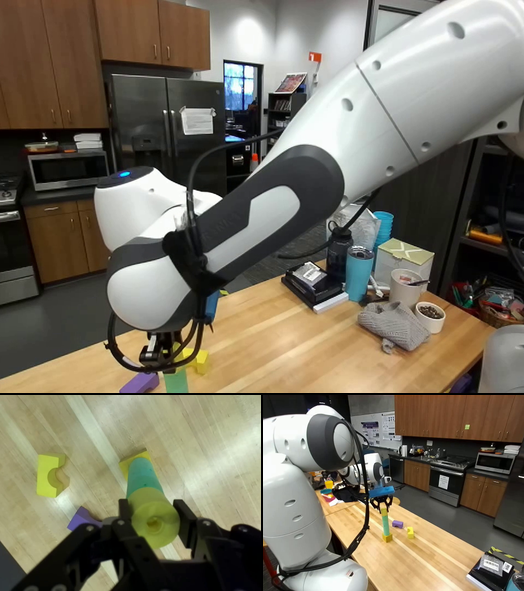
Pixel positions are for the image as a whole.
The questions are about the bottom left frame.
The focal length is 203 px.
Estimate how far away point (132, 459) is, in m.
0.32
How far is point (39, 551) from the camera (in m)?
0.46
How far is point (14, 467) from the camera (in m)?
0.41
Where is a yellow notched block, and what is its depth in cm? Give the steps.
Location: (44, 480)
Edges: (49, 496), (52, 453)
Size in the image = √((52 − 49)² + (496 − 453)²) = 43 px
True size ≈ 7.9 cm
Depth = focal length × true size ÷ size in the image = 203 × 7.9 ÷ 43 = 37.3 cm
